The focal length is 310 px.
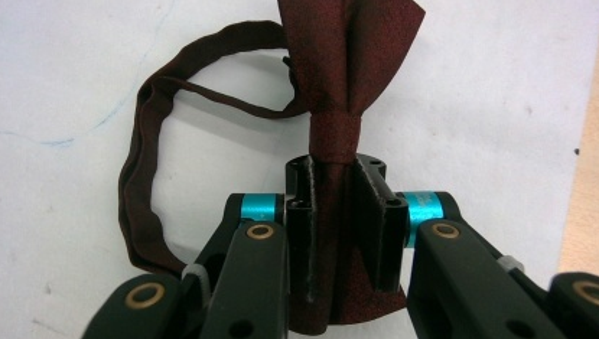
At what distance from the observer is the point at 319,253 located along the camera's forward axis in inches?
3.68

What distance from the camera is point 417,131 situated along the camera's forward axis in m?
0.137

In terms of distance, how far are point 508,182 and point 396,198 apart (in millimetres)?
85

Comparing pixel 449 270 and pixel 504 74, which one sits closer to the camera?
pixel 449 270

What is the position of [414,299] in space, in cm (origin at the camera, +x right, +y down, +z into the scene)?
(2.7, 3.1, 7.3)

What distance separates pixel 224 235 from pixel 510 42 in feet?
0.514

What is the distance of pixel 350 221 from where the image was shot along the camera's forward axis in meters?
0.097

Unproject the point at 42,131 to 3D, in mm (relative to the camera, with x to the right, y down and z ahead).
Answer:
(-113, -17, 137)

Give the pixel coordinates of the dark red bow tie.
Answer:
[338, 84]

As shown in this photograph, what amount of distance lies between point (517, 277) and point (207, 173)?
11.1 cm

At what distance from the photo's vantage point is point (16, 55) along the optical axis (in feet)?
0.476

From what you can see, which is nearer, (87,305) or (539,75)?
(87,305)

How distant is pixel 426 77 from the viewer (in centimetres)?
14.3

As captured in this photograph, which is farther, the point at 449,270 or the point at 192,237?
the point at 192,237

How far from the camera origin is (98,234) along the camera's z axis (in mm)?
128

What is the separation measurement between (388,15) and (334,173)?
0.050m

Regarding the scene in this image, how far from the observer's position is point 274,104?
0.139m

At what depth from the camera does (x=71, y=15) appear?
15.0cm
